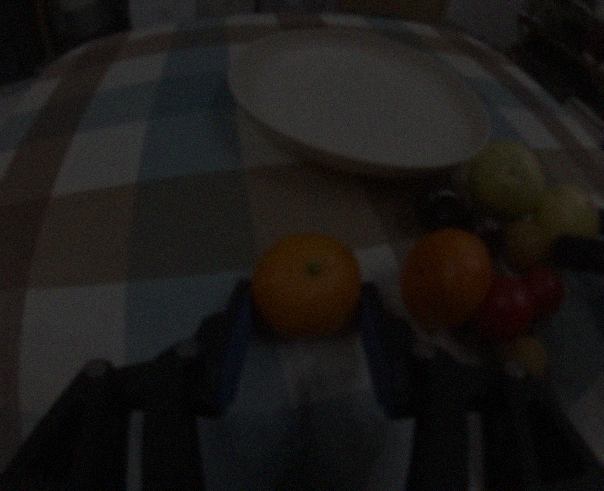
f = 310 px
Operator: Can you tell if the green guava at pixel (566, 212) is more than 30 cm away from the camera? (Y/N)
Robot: N
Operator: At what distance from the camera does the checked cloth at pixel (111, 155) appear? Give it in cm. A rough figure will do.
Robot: Roughly 17 cm from the viewpoint.
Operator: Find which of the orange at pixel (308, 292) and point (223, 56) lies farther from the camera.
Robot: Point (223, 56), it's more distant.
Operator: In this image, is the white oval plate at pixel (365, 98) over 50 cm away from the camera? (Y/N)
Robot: N
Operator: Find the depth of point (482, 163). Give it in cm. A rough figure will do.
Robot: 15 cm or so.
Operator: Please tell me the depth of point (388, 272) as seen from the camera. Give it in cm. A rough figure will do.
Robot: Roughly 15 cm.
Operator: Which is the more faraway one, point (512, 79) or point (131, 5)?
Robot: Point (131, 5) is further away.
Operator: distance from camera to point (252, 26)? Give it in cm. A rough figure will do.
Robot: Depth: 31 cm.
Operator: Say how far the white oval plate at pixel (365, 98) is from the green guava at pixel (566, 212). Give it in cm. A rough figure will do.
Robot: It comes to 17 cm.
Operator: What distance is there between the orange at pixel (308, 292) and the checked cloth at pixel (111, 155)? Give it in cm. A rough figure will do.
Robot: Best guess: 16 cm.
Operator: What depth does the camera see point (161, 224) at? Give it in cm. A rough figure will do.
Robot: I'd say 15 cm.
